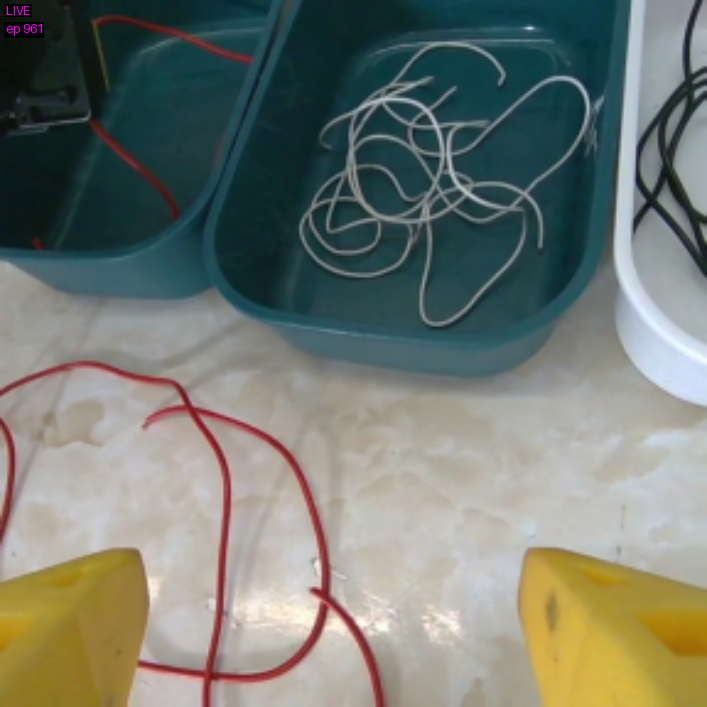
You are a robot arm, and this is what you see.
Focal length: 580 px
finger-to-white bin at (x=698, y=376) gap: 176 millimetres
